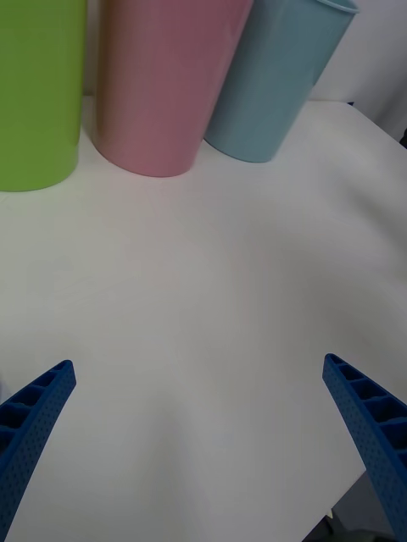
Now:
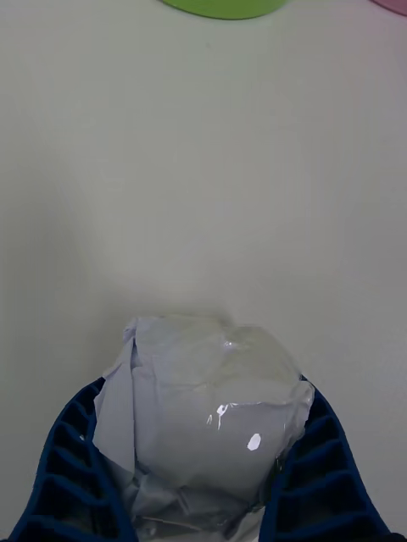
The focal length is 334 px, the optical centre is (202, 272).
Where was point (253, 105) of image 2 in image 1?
[34, 239]
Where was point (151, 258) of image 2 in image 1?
out of view
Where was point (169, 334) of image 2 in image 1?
out of view
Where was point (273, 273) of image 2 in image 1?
[32, 337]
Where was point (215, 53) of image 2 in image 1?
[11, 212]
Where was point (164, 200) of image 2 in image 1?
out of view
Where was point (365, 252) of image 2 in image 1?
[103, 316]
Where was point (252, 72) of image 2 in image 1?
[36, 220]
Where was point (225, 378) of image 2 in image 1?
out of view
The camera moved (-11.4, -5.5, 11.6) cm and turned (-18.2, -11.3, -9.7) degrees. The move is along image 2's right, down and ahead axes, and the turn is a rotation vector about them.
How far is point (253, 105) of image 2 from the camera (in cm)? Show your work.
Match in image 1: (34, 239)
Lens distortion: small
Without the rotation = (34, 239) rotated by (18.2, 11.3, 9.7) degrees = (115, 108)
Shift in x = 115 − 253 = -138 px
Pixels from centre = 115 − 202 = -87 px
Depth = (focal length × move right − pixels from centre × move ahead) / shift = (334 × (-11.4) − (-87) × 11.6) / (-138) = (-3807.6 − (-1009.2)) / (-138) = -2798.4 / (-138) = 20.3 cm
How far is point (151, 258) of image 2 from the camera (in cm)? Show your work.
Match in image 1: out of view, so can't triangulate
Estimated depth ≈ 15.6 cm
